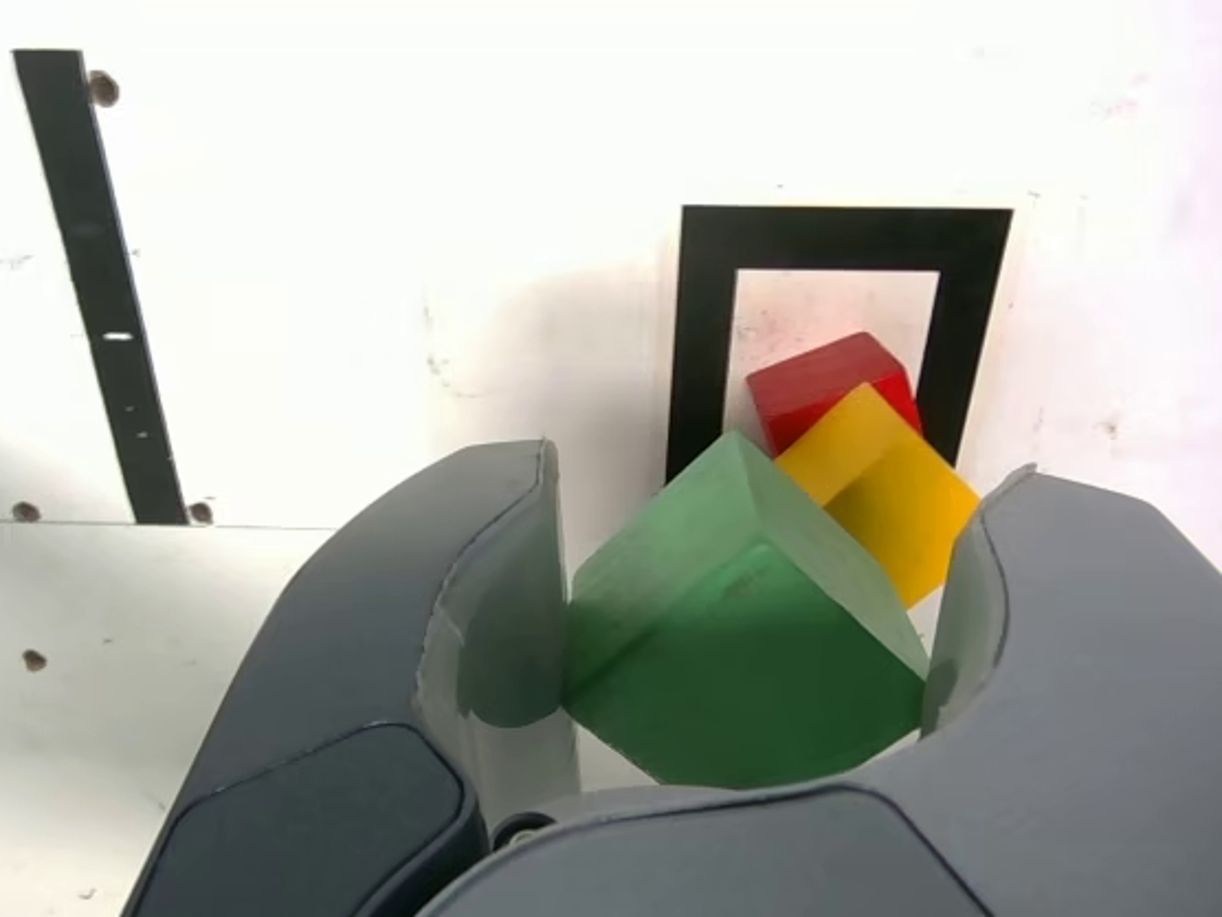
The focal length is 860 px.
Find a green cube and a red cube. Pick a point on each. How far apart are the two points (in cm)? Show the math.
Green cube: at (746, 654), depth ≈ 11.7 cm
Red cube: at (794, 390), depth ≈ 25.2 cm
Offset across the image ≈ 7.3 cm
Depth offset = 25.2 - 11.7 = 13.5 cm
Total distance = √(offset across the image² + depth offset²) = √(7.3² + 13.5²) = 15.3 cm
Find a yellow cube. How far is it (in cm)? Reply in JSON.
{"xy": [862, 462], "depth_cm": 20.3}
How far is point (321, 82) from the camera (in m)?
0.241
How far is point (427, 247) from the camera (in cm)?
26.0
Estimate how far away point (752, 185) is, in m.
0.250
